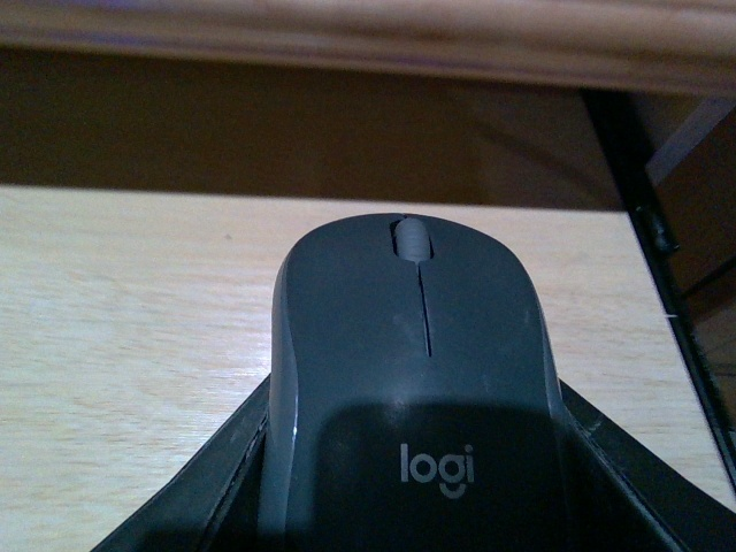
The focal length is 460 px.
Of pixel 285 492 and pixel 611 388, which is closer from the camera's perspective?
pixel 285 492

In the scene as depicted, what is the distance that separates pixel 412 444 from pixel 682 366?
0.397ft

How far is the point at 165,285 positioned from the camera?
14.4 centimetres

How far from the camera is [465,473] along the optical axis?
0.232 ft

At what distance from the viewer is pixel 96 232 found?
0.500 ft

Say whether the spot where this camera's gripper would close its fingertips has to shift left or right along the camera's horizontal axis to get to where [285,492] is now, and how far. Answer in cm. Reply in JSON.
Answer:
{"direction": "left", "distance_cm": 2.1}

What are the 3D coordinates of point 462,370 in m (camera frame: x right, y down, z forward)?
(0.016, 0.016, 0.079)

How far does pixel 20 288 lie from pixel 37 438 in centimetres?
4.9

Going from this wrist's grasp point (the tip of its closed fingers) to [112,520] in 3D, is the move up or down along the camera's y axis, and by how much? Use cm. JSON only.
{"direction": "down", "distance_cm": 3.5}

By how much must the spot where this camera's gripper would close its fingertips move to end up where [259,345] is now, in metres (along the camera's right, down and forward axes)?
(-0.040, -0.003, 0.036)

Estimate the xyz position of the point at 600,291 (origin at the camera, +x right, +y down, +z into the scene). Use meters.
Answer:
(0.081, 0.004, 0.160)

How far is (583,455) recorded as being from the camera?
0.077 meters

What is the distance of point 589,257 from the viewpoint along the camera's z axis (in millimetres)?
167

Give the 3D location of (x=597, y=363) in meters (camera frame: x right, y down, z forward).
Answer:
(0.073, 0.026, 0.145)

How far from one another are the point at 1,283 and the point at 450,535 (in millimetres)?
149

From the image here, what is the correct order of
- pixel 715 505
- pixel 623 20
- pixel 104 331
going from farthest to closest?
pixel 104 331, pixel 623 20, pixel 715 505

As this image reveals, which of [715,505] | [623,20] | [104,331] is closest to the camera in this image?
[715,505]

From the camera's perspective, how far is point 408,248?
95 mm

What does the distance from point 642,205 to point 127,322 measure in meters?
0.186

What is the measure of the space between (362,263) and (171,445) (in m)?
0.073

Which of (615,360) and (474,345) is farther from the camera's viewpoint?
(615,360)

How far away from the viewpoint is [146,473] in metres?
0.115

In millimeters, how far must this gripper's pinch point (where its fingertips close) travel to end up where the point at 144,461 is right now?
71

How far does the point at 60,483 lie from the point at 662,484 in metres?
0.130

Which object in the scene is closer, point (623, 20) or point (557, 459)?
point (557, 459)

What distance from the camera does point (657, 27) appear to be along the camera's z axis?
10.9cm

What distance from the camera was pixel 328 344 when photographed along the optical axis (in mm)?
82
